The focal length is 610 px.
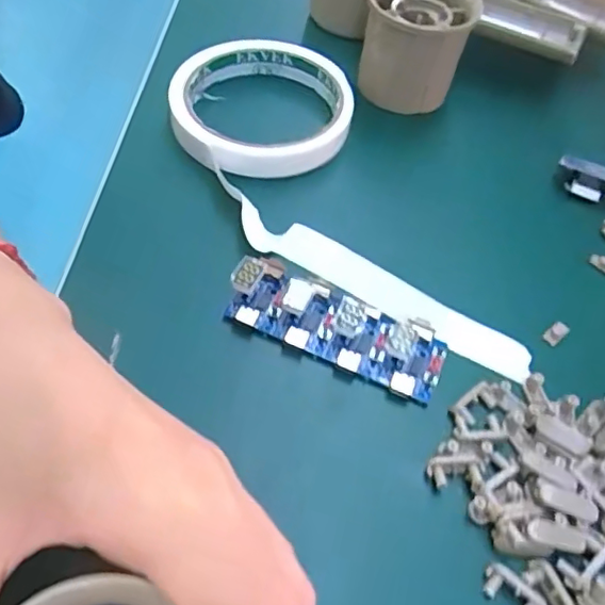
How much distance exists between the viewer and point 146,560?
132 mm

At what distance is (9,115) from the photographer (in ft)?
1.039

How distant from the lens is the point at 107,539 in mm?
135

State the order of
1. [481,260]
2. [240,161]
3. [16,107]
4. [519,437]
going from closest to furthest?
[519,437]
[240,161]
[16,107]
[481,260]

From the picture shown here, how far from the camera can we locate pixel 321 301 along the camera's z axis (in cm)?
25.1

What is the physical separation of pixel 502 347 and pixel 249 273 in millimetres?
105

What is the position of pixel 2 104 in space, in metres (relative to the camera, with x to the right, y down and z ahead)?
(-0.156, -0.103, 0.307)

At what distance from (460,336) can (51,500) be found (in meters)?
0.167

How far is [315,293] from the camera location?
0.824ft

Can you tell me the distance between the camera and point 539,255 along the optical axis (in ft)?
1.123

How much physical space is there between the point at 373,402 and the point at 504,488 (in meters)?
0.054

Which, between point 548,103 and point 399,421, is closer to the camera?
point 399,421

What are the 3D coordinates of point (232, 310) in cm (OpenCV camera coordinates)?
(-2.9, 0.3, 24.8)

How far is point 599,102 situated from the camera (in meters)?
0.346

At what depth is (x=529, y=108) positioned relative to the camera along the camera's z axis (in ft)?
1.114

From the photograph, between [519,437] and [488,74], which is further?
[488,74]

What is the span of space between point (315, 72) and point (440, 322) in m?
0.160

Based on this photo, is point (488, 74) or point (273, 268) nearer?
point (273, 268)

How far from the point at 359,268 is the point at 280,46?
0.155 m

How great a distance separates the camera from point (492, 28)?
0.337 meters

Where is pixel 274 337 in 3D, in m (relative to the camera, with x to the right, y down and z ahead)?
(-0.012, 0.013, 0.245)

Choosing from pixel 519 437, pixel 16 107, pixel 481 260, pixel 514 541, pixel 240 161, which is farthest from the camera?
pixel 481 260

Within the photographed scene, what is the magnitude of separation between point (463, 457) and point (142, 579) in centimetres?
12.4
